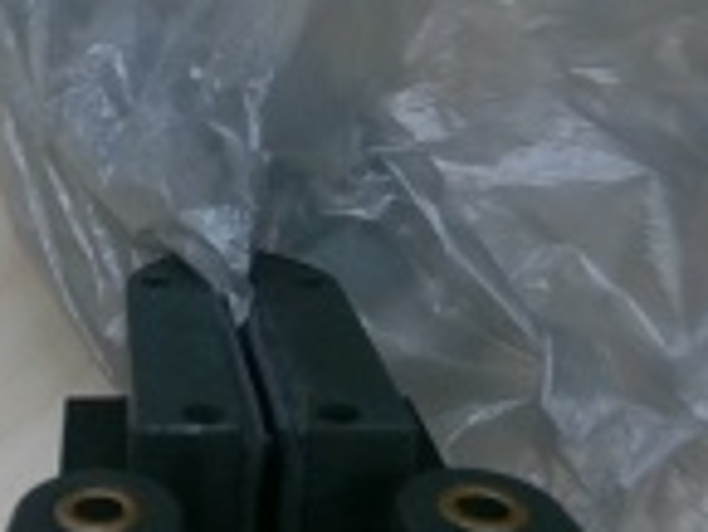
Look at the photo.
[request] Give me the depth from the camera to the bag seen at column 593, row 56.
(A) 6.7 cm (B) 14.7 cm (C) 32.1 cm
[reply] (B)
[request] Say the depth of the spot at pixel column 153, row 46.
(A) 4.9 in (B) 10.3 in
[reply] (A)
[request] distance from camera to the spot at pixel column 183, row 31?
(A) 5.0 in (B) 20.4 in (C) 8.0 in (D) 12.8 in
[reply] (A)
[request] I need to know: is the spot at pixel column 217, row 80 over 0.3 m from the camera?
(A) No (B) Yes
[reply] (A)
